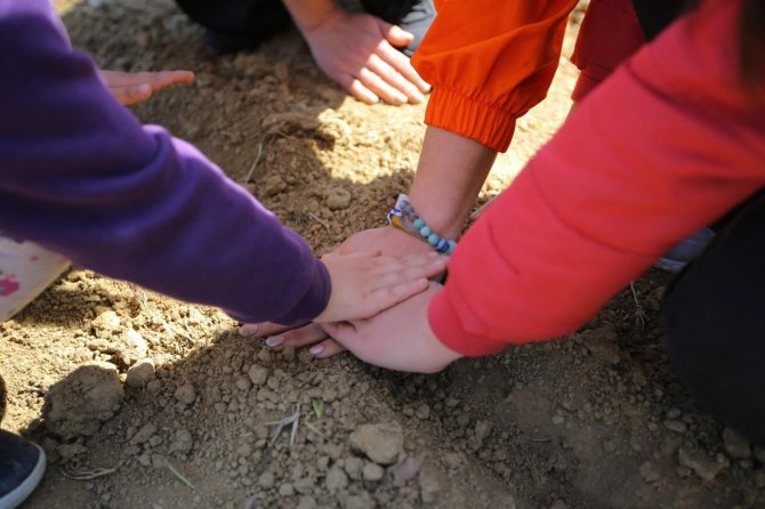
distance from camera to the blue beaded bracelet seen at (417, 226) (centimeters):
96.0
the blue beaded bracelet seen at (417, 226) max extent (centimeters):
6.3
